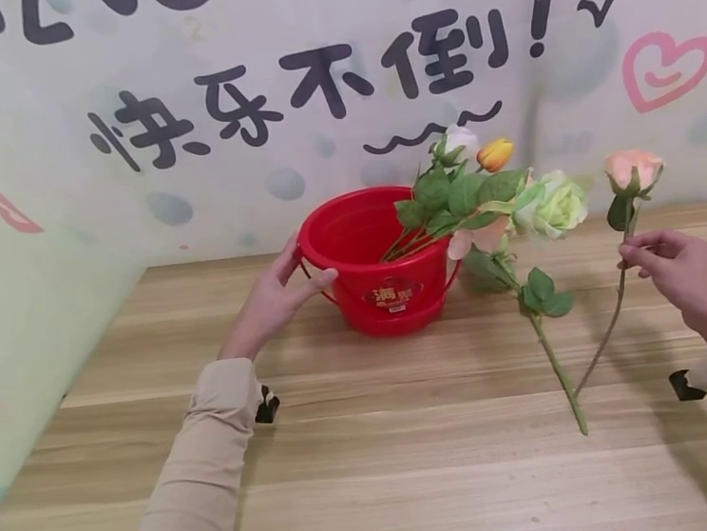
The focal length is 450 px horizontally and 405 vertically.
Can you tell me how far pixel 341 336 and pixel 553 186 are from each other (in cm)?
36.0

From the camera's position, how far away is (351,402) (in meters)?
0.538

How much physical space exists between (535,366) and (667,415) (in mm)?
147

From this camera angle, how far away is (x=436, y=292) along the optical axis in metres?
0.553

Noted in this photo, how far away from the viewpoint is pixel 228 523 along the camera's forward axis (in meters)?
0.384

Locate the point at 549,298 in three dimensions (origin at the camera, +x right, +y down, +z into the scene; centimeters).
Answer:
(27.1, 5.0, 59.9)

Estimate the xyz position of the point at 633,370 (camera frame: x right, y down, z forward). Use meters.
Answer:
(0.329, 0.137, 0.496)

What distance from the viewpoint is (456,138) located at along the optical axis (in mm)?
577

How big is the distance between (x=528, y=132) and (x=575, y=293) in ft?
0.888

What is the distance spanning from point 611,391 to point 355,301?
31.9 centimetres

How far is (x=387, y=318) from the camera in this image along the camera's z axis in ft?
1.865

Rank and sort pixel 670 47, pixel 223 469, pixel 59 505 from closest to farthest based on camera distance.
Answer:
pixel 223 469 → pixel 59 505 → pixel 670 47

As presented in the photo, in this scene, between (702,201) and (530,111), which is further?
(702,201)

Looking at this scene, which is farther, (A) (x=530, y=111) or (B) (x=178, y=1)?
(A) (x=530, y=111)

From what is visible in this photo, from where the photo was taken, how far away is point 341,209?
60.7 centimetres

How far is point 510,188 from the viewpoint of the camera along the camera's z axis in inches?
17.60

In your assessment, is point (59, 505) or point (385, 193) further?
point (385, 193)

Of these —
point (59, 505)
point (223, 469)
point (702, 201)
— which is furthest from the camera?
point (702, 201)

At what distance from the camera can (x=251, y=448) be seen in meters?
0.517

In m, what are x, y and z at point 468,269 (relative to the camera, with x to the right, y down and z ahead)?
(0.171, 0.007, 0.659)

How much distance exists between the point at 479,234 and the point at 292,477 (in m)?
0.349

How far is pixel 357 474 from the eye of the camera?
0.466m

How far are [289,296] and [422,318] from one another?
179 millimetres
